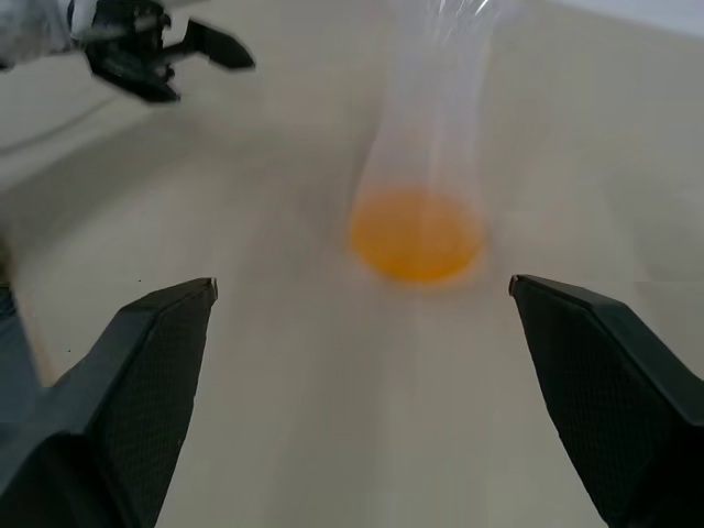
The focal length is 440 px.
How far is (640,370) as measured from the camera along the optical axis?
6.1 cm

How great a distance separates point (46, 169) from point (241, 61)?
0.181 m

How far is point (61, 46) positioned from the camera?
0.946ft

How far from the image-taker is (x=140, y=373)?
0.207 feet

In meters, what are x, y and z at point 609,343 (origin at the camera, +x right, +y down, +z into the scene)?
(0.040, 0.012, 0.066)

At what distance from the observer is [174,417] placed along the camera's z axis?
0.248 feet

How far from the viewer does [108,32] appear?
28.6 centimetres

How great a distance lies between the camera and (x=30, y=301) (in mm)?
272

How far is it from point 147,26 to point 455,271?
26.9cm

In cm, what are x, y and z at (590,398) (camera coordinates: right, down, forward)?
(4.0, 2.2, 7.0)

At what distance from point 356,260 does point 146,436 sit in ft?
0.704

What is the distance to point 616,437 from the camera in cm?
6.5

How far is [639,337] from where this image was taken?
66 mm

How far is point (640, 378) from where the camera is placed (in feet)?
0.198

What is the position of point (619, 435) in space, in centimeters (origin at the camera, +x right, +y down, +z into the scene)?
(4.1, 2.6, 6.4)

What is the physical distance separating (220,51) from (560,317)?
1.102ft

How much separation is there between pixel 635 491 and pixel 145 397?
7.3 cm

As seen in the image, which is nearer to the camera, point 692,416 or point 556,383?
point 692,416
